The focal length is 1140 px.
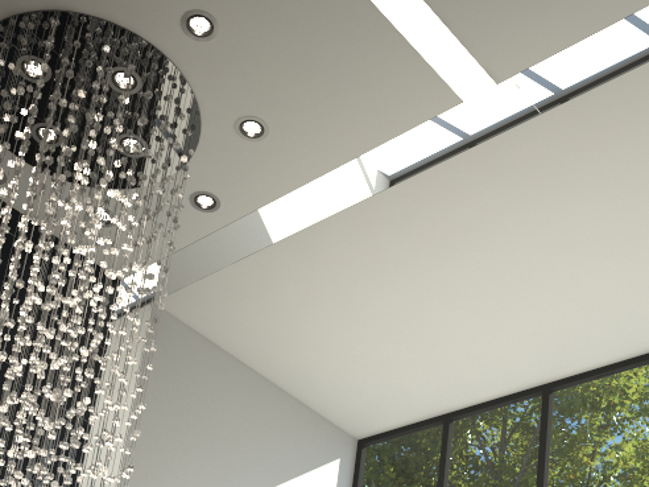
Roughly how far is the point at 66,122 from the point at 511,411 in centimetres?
383

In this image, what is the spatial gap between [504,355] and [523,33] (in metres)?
2.80

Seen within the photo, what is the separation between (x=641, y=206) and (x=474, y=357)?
1.84 m

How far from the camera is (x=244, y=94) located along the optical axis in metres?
6.60

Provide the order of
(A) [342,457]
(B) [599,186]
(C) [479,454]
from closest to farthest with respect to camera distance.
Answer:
1. (B) [599,186]
2. (C) [479,454]
3. (A) [342,457]

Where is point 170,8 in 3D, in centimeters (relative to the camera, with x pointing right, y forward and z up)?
(-76, 621, 109)

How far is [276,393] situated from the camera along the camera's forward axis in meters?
8.93

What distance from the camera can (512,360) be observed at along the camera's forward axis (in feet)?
27.4

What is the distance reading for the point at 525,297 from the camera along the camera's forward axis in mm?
7742

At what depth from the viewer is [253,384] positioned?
345 inches

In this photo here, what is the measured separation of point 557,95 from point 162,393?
10.7 feet

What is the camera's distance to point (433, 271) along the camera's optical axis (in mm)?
7626

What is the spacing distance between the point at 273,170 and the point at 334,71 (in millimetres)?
837

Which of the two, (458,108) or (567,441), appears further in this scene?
(567,441)

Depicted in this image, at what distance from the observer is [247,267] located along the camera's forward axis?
781 centimetres

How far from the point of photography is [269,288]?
7.97 meters

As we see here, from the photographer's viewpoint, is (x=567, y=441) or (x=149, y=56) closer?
(x=149, y=56)

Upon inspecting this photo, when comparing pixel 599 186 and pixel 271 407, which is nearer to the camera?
pixel 599 186

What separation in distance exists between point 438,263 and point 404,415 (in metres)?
1.95

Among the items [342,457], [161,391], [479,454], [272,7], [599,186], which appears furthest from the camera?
[342,457]

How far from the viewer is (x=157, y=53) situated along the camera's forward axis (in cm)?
643

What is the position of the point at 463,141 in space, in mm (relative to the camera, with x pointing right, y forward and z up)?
(745, 6710, 505)

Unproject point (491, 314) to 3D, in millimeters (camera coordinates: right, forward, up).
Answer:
(1116, 7931, -473)
